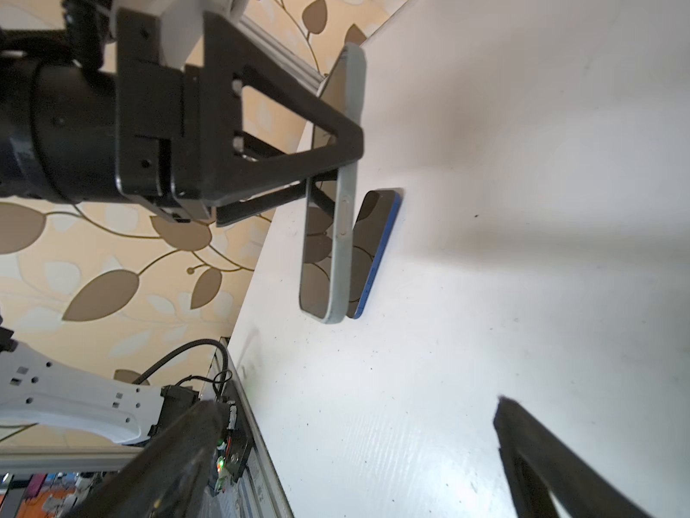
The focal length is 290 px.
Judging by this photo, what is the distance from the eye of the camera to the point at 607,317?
149 mm

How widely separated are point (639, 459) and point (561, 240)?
10.7 centimetres

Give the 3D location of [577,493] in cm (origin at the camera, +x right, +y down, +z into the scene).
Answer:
(5.1, 4.8, 6.3)

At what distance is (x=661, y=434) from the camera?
0.122 meters

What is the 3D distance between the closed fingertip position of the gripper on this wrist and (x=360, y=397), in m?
0.204

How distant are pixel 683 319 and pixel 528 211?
0.096m

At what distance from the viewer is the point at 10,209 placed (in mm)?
565

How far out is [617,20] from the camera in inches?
7.35

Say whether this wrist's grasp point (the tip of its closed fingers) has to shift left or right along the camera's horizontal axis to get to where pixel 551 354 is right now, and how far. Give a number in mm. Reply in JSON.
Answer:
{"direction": "right", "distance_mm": 117}

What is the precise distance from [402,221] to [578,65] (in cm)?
17.8

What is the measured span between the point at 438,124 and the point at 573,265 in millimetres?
202

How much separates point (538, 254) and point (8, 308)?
0.878m

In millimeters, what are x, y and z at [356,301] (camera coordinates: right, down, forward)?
(14, 45, 330)

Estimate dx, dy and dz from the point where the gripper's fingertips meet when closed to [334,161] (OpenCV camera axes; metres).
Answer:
(-0.008, -0.095, 0.049)

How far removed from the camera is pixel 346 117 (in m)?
0.148

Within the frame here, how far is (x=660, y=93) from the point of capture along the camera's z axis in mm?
156

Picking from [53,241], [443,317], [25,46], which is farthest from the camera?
[53,241]

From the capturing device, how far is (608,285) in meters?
0.152

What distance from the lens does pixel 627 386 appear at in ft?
0.443

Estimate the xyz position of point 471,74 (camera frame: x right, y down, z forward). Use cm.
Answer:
(13.0, -17.6, 29.1)

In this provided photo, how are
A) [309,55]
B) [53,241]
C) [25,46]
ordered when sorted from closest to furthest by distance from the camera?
[25,46]
[53,241]
[309,55]

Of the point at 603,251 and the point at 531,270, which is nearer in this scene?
the point at 603,251

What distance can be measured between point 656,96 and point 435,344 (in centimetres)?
19.6

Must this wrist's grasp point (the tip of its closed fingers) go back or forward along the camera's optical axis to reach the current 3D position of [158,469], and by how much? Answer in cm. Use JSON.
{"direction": "back", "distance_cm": 2.3}

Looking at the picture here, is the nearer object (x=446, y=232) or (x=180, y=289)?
(x=446, y=232)

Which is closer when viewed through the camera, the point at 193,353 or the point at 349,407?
the point at 349,407

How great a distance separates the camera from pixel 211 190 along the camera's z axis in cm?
12.3
